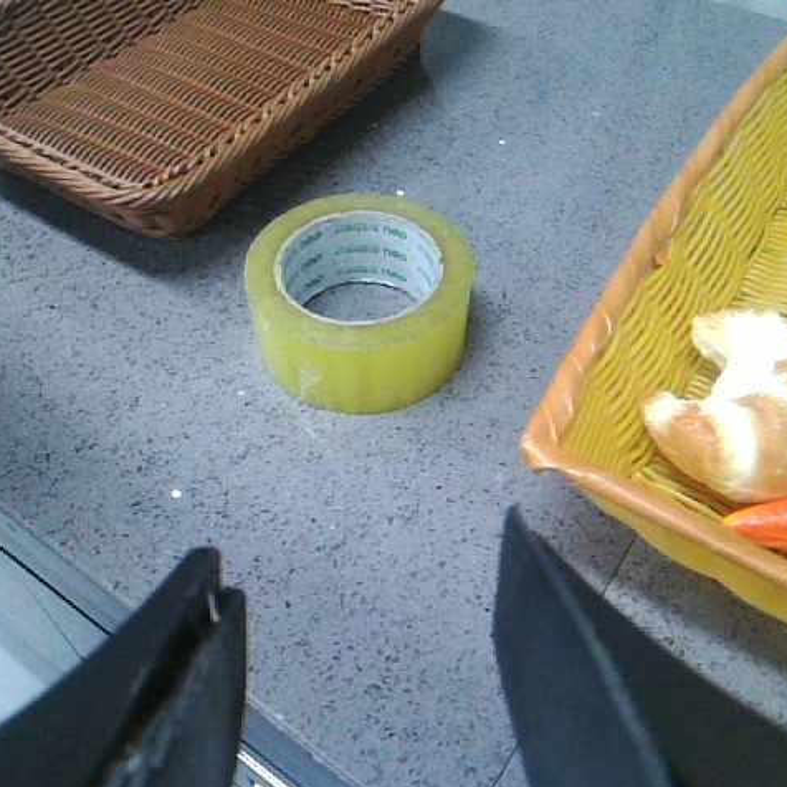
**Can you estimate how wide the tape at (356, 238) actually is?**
About 10.2 centimetres.

